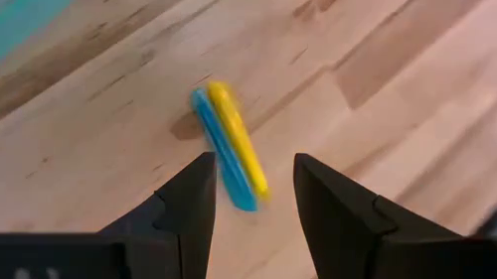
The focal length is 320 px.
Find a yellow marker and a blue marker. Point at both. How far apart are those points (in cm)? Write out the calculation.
Yellow marker: pixel (221, 96), depth ≈ 19.9 cm
Blue marker: pixel (234, 175), depth ≈ 20.7 cm
Difference in the image plane ≈ 5.0 cm
Depth difference = 20.7 - 19.9 = 0.8 cm
Total distance = √(difference in the image plane² + depth difference²) = √(5.0² + 0.8²) = 5.1 cm
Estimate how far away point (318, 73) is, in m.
0.23
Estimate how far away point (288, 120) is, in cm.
22.4
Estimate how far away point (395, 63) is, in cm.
24.9
